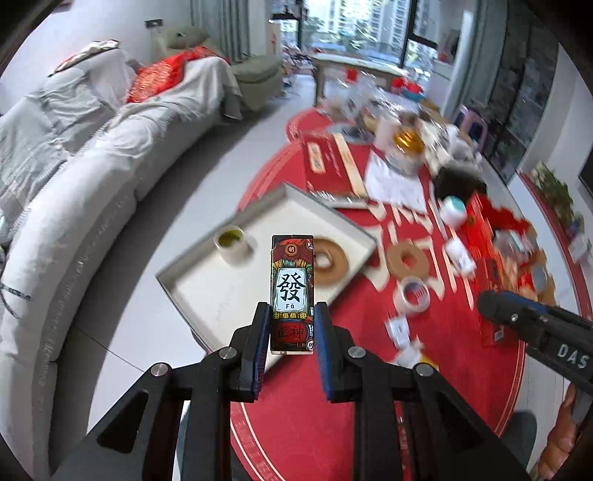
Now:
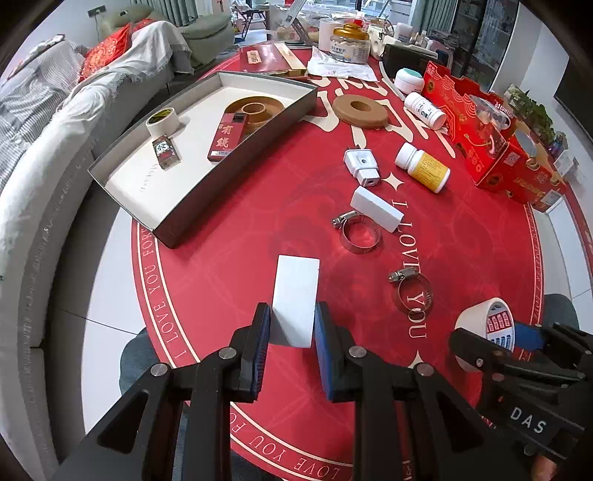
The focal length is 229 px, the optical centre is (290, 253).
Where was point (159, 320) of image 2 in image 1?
[239, 434]
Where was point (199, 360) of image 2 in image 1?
[267, 459]
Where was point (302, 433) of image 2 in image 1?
out of view
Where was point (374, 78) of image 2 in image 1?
[423, 204]
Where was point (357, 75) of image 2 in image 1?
[408, 199]
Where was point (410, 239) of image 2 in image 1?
hidden
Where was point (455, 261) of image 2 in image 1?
hidden
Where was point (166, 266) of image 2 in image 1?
hidden
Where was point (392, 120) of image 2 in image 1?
[431, 271]
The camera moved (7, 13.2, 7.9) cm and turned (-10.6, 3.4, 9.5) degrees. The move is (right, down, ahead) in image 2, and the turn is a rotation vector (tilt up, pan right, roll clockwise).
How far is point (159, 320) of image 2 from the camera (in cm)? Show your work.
Match in image 1: (239, 434)
Lens distortion: too large to triangulate
Depth by eye ~ 16.8 cm
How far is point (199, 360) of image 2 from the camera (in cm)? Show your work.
Match in image 1: (267, 459)
Lens distortion: too large to triangulate
Depth by eye ~ 15.7 cm
